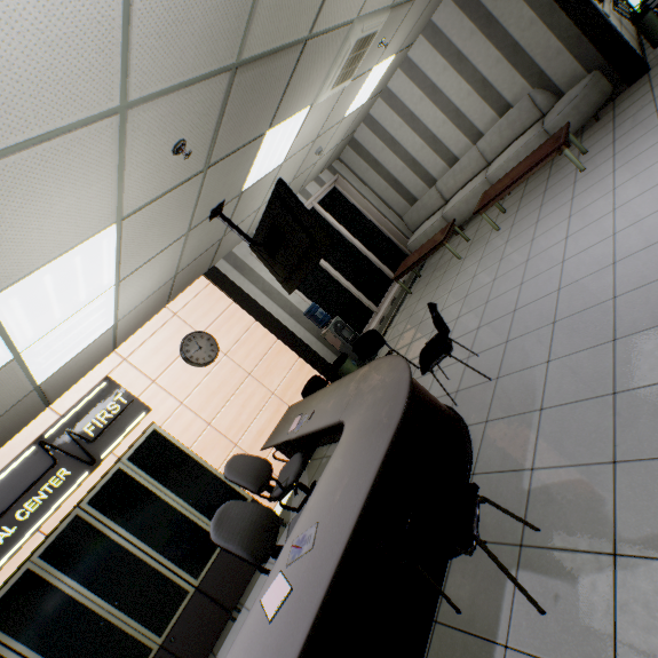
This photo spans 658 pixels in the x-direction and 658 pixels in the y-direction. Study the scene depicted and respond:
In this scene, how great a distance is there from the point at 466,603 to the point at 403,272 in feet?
20.2

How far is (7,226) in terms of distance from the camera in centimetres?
191

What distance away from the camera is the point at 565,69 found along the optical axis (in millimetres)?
6196

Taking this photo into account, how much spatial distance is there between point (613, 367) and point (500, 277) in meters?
2.63

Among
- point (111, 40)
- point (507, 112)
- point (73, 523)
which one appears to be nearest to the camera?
point (111, 40)

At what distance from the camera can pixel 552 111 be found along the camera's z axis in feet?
20.5

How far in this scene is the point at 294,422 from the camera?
5.00 m

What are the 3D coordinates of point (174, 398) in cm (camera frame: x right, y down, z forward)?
(-223, 100, 530)

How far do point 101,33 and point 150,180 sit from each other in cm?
122

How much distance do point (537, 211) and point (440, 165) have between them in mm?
3413

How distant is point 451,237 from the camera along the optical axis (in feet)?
28.1

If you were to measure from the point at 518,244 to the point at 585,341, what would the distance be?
2.74 m

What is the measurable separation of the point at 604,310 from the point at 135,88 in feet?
11.7

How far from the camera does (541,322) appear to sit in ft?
11.4

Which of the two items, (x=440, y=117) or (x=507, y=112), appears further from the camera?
(x=440, y=117)

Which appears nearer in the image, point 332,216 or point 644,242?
point 644,242

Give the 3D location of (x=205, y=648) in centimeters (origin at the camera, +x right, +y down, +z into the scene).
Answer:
(-133, 344, 398)

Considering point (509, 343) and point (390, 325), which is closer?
point (509, 343)

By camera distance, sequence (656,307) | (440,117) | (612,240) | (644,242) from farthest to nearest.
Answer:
(440,117)
(612,240)
(644,242)
(656,307)

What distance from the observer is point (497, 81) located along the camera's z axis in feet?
22.1

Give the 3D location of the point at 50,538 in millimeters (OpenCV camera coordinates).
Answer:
(-2814, 2118, 3733)

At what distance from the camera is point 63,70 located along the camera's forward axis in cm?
154

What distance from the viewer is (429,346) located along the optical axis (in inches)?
153
